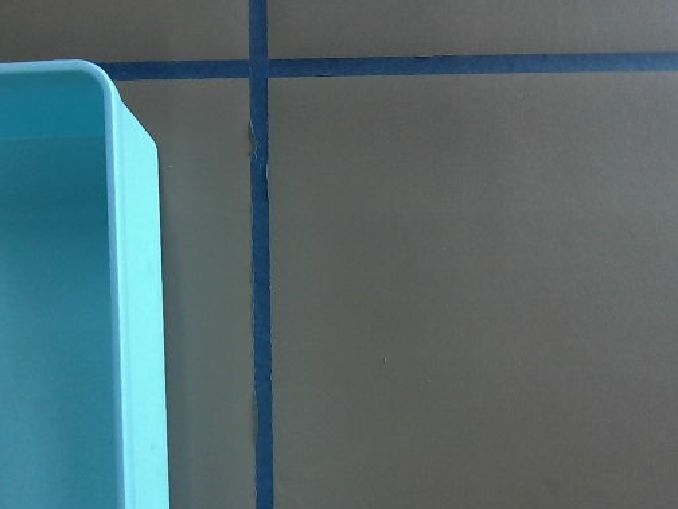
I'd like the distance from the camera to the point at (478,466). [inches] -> approx. 13.8 inches
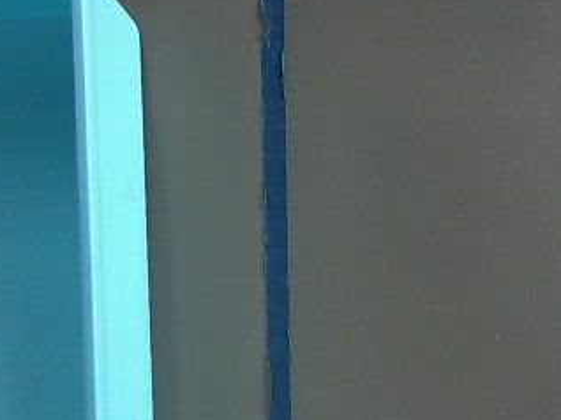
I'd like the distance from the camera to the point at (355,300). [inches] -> approx. 13.6 inches
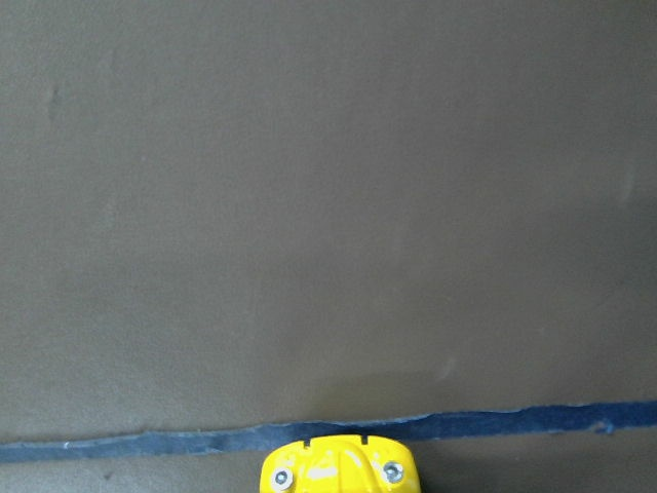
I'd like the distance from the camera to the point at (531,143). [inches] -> approx. 5.0 inches
